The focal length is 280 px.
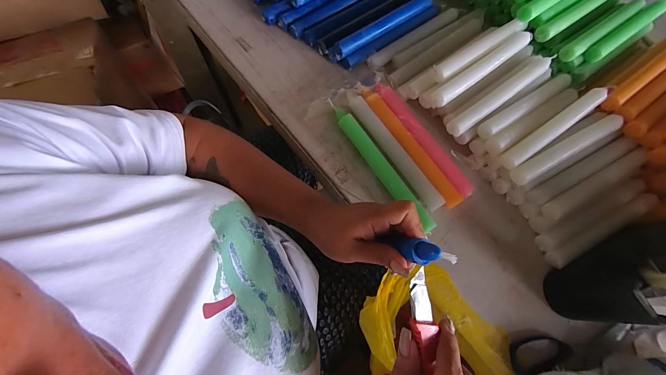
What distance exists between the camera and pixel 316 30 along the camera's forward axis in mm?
440

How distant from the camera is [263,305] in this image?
0.239 metres

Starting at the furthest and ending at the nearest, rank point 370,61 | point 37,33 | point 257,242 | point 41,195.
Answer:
point 37,33
point 370,61
point 257,242
point 41,195

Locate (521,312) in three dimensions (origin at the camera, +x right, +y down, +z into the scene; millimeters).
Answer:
(230, 153, 347)

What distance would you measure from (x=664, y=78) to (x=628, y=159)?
13.6 cm

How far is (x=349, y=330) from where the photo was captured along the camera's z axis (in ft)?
1.535

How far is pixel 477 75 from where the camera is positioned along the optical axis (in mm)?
392

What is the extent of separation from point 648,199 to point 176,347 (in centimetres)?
59.7

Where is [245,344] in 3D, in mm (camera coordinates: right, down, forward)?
(-65, 117, 212)

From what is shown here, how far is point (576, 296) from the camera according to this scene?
0.325m

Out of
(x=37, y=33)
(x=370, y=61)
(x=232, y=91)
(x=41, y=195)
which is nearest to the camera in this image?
(x=41, y=195)

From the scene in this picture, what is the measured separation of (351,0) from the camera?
462 millimetres

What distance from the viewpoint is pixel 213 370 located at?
0.189m

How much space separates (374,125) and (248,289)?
10.48 inches

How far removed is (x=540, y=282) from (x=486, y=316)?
8.9 cm

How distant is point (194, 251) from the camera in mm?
213

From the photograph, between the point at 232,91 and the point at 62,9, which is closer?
the point at 62,9

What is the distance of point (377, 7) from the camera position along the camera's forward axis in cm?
46.3

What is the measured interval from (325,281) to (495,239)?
0.837ft

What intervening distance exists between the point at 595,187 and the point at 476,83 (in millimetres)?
207

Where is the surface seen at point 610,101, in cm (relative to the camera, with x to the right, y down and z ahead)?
(39.0, -12.1, 39.9)

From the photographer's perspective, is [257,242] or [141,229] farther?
[257,242]

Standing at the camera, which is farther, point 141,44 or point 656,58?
point 141,44
